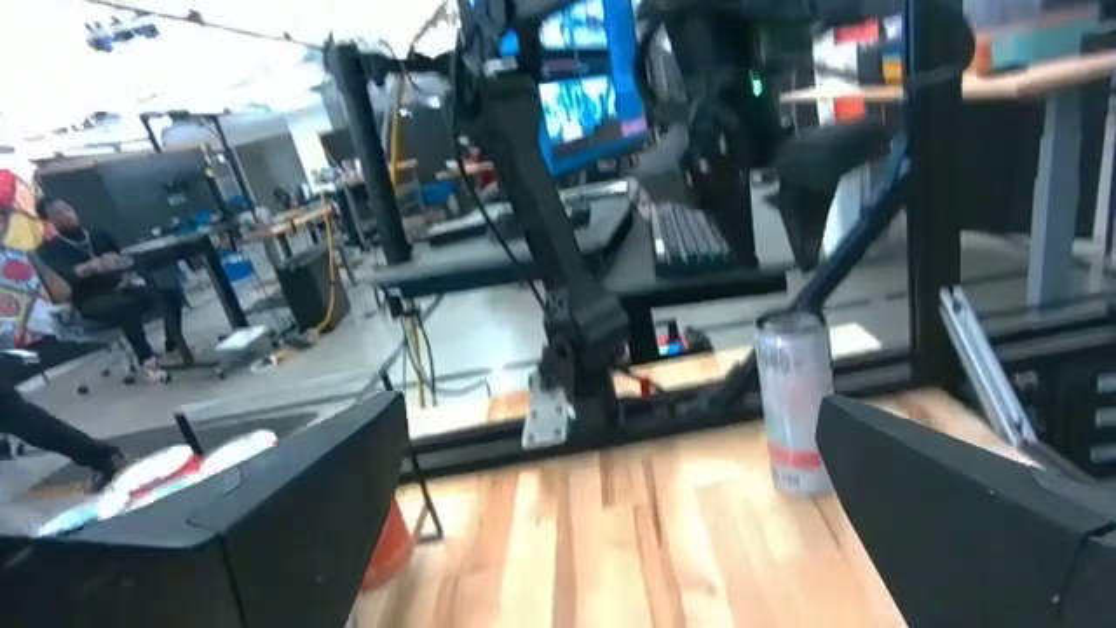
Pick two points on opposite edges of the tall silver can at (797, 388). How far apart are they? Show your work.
Actual size ≈ 15.7 cm
Opposite edges: (789, 313), (809, 492)
Size in the image = √((809 − 789)² + (492 − 313)²) = 180 px
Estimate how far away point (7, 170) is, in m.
4.243
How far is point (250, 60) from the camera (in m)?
4.697
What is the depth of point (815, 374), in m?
0.443
